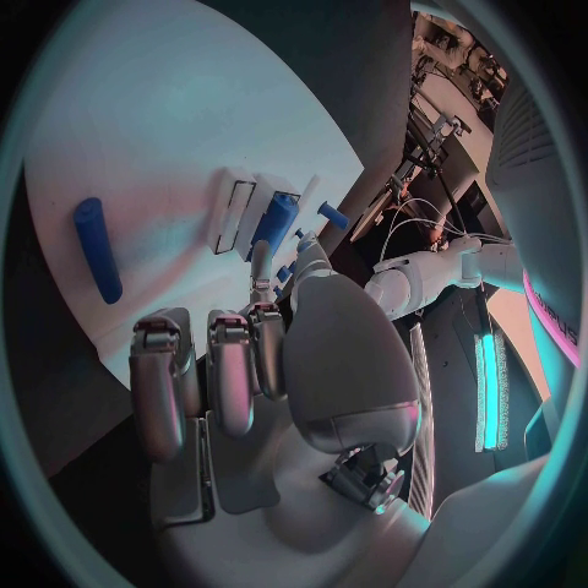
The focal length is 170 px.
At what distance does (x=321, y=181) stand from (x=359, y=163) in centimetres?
11.1

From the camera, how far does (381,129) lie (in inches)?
7.65

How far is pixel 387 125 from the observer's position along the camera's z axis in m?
0.198

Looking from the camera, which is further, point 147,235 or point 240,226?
point 240,226

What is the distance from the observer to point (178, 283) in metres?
0.128

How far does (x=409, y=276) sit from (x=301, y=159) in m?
0.313

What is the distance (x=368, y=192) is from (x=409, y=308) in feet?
0.943

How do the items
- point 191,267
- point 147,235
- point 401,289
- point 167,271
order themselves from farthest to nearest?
1. point 401,289
2. point 191,267
3. point 167,271
4. point 147,235

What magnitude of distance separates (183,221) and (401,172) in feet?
4.660

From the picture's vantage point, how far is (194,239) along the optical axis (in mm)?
111

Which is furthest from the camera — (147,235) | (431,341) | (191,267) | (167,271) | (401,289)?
(431,341)

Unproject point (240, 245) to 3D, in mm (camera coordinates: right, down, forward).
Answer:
(-44, -34, 140)

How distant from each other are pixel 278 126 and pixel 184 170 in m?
0.068

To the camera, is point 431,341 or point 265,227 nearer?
point 265,227

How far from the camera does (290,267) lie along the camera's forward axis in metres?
0.328

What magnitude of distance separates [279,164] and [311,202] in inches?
3.24

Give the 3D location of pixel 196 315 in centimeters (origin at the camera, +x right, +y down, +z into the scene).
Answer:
(-12.0, 2.3, 19.1)

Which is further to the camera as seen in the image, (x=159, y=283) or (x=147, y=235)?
(x=159, y=283)

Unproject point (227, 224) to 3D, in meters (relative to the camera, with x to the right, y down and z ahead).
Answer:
(-0.046, -0.040, 0.112)

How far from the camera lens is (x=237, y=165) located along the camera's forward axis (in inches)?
3.74

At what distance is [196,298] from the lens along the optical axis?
0.167 m

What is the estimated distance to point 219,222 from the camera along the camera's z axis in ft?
0.354

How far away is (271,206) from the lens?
4.76 inches
